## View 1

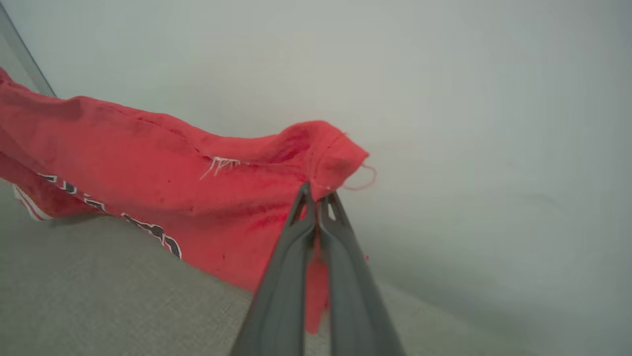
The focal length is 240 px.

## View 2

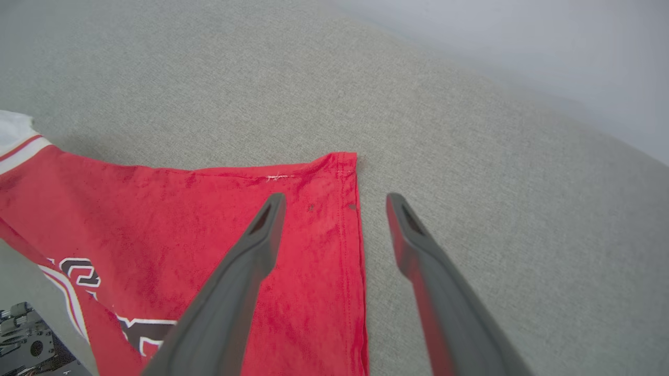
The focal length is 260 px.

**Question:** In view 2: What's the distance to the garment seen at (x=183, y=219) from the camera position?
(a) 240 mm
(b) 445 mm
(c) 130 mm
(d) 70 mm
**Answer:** a

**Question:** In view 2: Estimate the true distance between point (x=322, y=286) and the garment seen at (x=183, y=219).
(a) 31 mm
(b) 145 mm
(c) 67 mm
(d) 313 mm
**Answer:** b

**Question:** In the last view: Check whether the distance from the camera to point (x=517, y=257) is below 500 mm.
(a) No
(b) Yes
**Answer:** b

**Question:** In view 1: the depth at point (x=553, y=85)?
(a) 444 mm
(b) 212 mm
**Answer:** b

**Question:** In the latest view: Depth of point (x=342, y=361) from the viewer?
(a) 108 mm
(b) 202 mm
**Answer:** b

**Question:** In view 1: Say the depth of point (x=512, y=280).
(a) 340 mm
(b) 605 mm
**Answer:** a

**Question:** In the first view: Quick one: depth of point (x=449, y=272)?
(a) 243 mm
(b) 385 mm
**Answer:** b

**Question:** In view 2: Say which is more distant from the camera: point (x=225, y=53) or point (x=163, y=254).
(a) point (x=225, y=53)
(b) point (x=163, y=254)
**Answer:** a

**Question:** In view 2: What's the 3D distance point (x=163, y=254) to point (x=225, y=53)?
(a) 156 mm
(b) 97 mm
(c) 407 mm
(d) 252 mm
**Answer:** d

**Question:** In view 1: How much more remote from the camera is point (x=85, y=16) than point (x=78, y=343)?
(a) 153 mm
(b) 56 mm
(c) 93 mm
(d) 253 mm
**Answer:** d

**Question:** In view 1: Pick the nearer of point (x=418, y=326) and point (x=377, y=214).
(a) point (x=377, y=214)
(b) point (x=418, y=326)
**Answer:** b

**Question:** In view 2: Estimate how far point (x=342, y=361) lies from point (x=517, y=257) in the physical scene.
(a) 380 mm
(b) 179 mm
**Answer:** b

